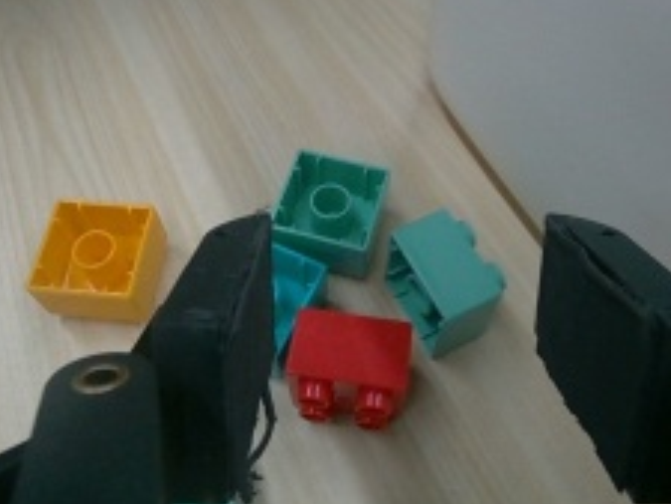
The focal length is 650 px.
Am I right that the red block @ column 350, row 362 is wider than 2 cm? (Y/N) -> Y
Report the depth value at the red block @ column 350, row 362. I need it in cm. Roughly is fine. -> 17
